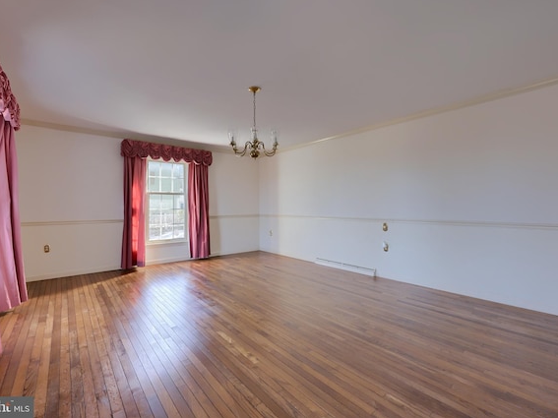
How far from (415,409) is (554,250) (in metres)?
2.59

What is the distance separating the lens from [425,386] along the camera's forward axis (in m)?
1.81

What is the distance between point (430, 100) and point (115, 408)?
13.8ft

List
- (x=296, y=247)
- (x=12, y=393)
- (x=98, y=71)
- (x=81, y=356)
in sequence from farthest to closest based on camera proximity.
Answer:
(x=296, y=247)
(x=98, y=71)
(x=81, y=356)
(x=12, y=393)

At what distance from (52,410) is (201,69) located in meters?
2.72

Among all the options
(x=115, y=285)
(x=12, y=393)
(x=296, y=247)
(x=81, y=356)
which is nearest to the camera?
(x=12, y=393)

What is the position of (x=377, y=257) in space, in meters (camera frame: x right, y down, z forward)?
(1.62, 0.79, 4.48)

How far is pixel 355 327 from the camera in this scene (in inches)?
105

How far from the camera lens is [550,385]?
1.81 meters

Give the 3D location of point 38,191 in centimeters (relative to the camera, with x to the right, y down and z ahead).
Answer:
(-375, -28, 430)

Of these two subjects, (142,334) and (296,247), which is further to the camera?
(296,247)

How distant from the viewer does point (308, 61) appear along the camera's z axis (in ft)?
7.98

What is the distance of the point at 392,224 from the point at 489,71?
7.51ft

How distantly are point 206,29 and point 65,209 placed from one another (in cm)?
412

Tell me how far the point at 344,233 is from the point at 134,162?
4073 millimetres

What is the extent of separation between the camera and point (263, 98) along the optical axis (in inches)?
129

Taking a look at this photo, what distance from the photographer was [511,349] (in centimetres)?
224

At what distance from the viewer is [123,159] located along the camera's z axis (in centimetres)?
502

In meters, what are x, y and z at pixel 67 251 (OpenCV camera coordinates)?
(-3.51, 0.70, 4.56)

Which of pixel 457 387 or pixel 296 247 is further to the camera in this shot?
pixel 296 247

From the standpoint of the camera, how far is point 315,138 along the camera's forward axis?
529 cm

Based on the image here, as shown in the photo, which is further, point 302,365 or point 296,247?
point 296,247

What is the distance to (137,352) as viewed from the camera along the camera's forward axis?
2248mm
